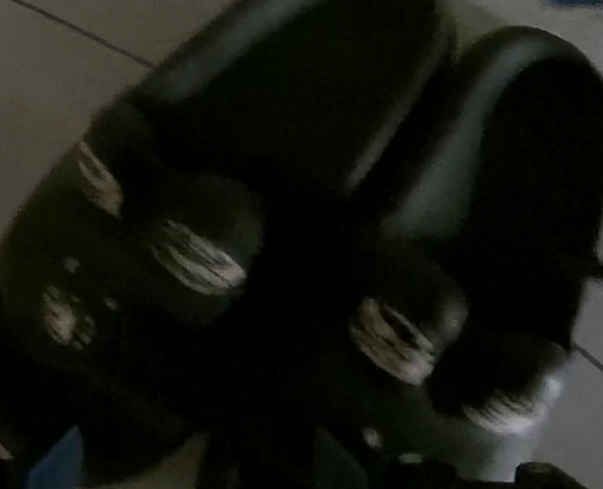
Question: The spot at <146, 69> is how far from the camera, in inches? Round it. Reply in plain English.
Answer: It's about 9 inches away.

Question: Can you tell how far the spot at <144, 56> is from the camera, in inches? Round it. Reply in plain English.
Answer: 9 inches.

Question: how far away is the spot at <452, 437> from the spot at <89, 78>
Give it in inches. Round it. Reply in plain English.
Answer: Roughly 8 inches in a straight line.

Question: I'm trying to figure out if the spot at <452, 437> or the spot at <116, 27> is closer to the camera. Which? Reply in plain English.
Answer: The spot at <452, 437> is closest.

